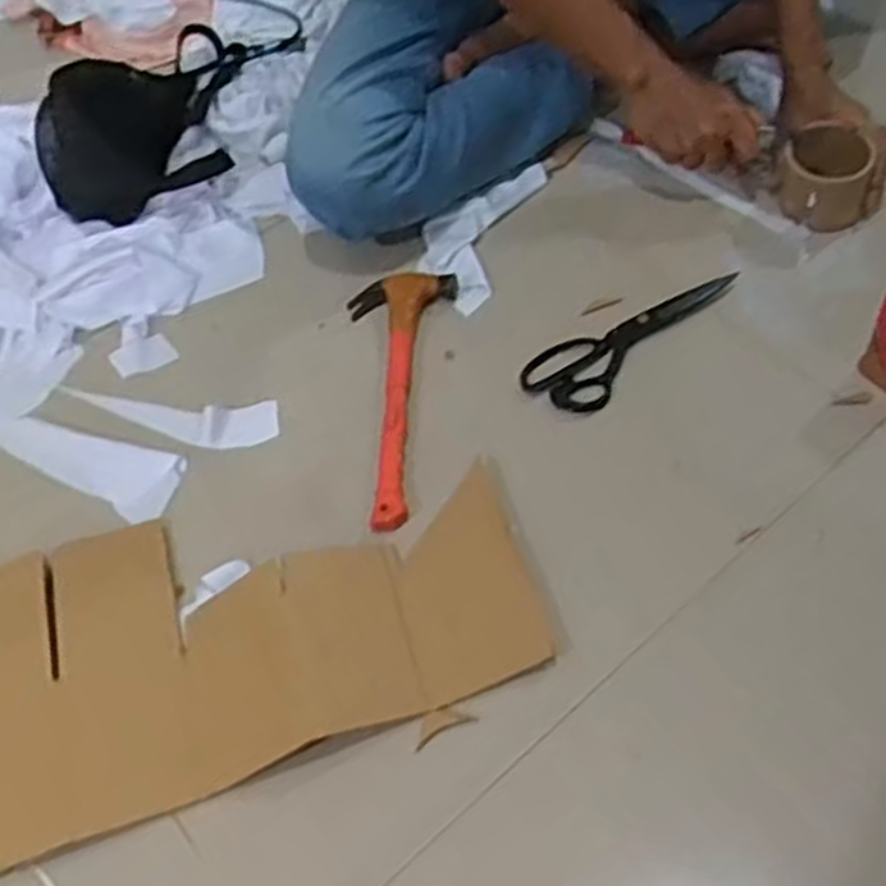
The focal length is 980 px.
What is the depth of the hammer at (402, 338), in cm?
87.9
